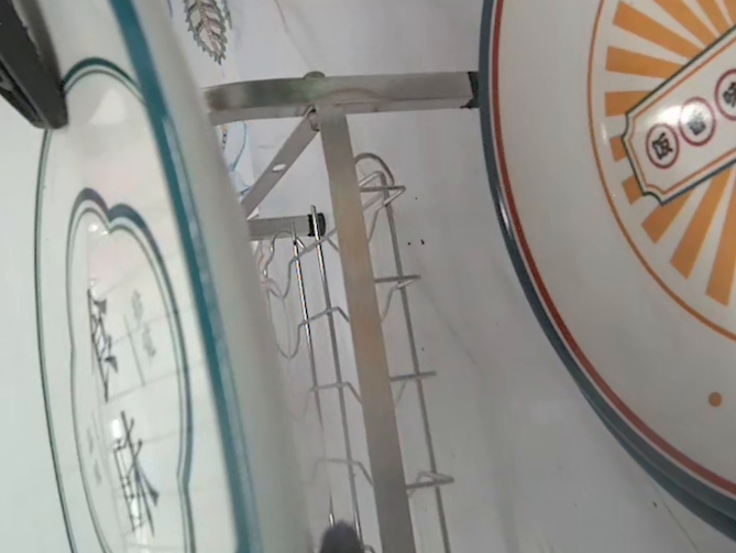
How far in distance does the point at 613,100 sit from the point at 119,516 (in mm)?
182

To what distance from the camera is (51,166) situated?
170mm

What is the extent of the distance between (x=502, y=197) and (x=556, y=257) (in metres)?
0.028

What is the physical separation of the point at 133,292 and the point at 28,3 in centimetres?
6.3

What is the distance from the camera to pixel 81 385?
0.175 m

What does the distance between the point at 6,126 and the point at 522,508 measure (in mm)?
253

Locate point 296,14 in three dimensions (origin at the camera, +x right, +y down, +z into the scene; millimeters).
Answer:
(-56, -190, 550)

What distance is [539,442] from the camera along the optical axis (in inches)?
12.74

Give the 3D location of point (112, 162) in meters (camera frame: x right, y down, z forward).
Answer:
(-0.051, -0.021, 0.141)

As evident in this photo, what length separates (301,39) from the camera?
541mm

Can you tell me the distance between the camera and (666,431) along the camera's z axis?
0.735ft

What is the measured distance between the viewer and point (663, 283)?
0.234m

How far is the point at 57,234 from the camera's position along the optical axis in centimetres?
17.3

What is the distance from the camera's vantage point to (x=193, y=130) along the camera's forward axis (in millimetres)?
72

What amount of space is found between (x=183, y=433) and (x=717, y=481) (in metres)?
0.143

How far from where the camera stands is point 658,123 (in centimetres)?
22.7

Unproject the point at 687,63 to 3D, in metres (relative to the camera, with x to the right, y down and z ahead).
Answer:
(0.090, -0.058, 0.214)
